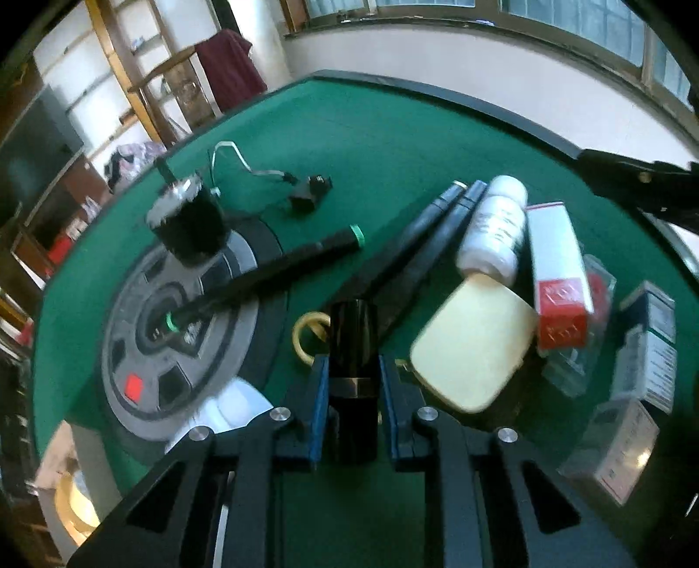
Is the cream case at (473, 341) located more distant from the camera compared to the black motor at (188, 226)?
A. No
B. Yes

A. No

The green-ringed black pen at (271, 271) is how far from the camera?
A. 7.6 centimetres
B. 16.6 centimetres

B. 16.6 centimetres

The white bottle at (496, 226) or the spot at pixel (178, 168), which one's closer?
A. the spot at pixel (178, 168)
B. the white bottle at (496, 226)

B. the white bottle at (496, 226)

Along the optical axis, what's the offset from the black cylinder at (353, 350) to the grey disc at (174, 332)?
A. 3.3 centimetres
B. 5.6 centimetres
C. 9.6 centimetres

B. 5.6 centimetres

